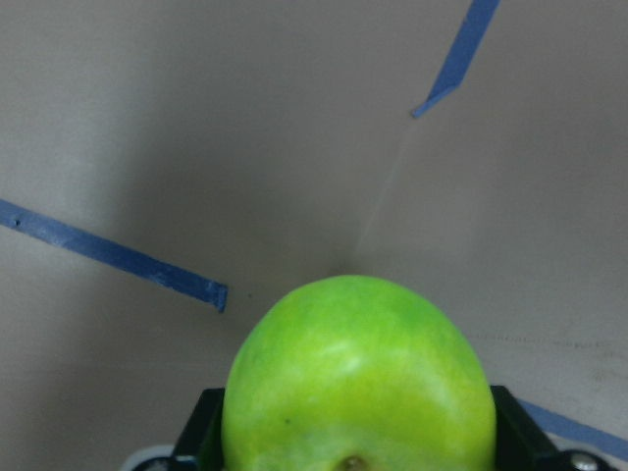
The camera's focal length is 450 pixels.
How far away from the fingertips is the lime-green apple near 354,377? about 39 mm
